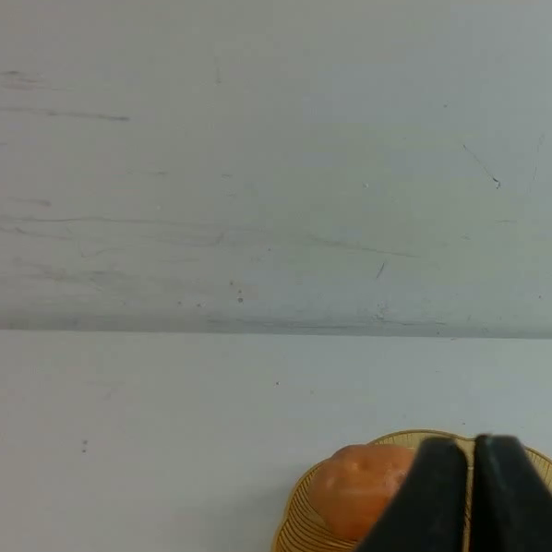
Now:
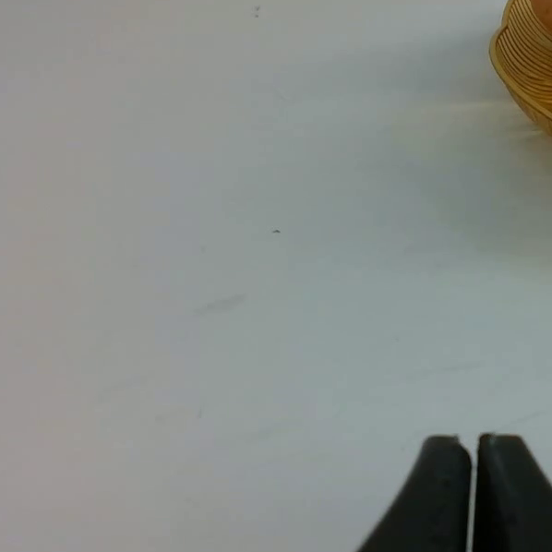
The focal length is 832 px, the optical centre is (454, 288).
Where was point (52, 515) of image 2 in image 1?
out of view
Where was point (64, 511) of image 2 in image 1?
out of view
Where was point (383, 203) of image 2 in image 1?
out of view
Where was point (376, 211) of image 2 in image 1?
out of view
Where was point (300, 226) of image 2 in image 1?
out of view
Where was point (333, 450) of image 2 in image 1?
out of view
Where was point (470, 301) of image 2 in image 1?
out of view
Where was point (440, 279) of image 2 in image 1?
out of view
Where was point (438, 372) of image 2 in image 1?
out of view
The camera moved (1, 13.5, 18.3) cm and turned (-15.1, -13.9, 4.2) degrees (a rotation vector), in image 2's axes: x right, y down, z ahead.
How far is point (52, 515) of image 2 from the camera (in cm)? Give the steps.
Match in image 1: out of view, so can't triangulate
Estimated depth ≈ 27.0 cm
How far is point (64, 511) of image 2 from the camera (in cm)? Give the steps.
Match in image 1: out of view, so can't triangulate
Estimated depth ≈ 27.1 cm
